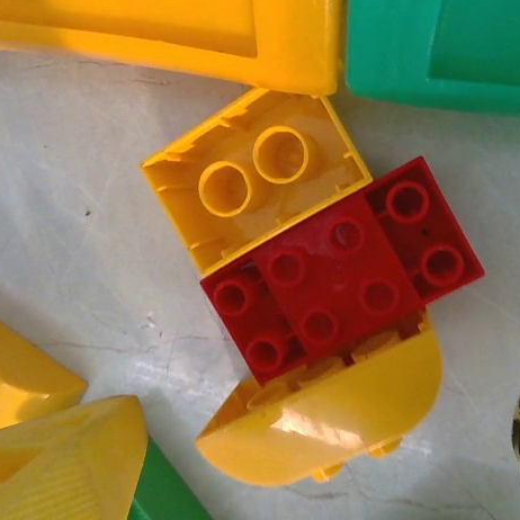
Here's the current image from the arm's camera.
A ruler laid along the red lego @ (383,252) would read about 6.1 centimetres.
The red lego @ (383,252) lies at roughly 10.4 centimetres from the camera.
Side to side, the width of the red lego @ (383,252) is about 3.1 centimetres.
